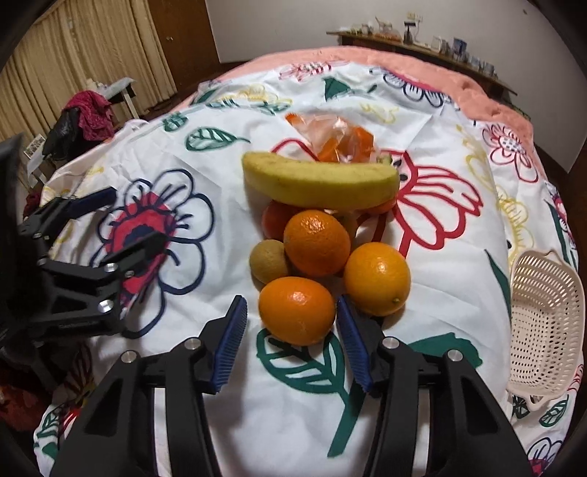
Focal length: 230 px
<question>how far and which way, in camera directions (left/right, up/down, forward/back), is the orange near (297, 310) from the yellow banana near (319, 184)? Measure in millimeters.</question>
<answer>left 12 millimetres, down 66 millimetres, back 12 millimetres</answer>
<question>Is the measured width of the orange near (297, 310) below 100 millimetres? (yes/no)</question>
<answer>yes</answer>
